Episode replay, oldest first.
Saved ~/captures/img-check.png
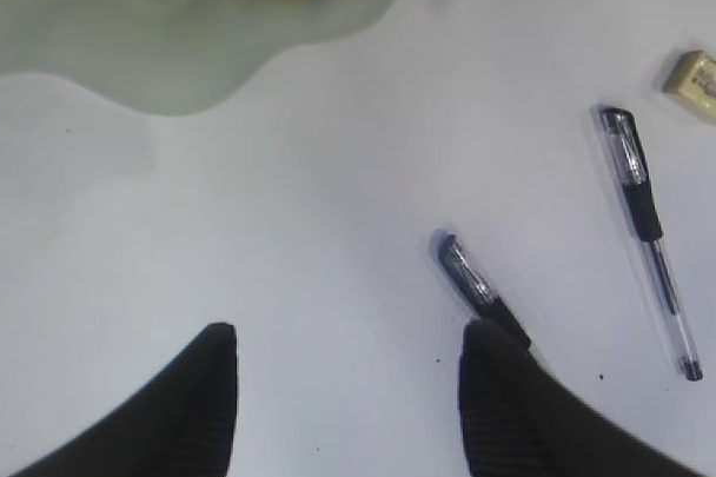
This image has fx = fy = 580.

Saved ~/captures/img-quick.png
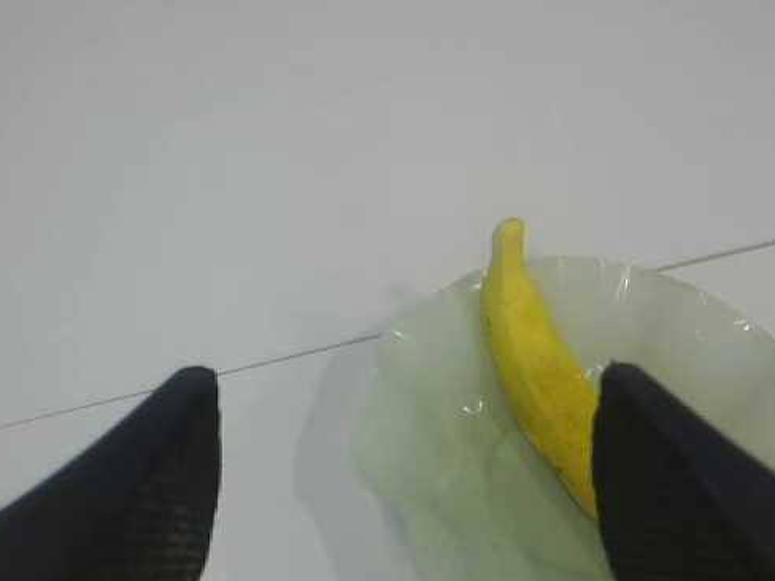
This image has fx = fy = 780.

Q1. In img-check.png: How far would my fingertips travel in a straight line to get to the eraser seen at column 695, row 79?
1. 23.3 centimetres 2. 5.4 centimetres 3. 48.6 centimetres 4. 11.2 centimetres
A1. 1

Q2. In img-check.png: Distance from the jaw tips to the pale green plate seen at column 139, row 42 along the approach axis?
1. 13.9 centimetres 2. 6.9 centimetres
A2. 1

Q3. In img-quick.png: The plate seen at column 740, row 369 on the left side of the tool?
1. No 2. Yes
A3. 1

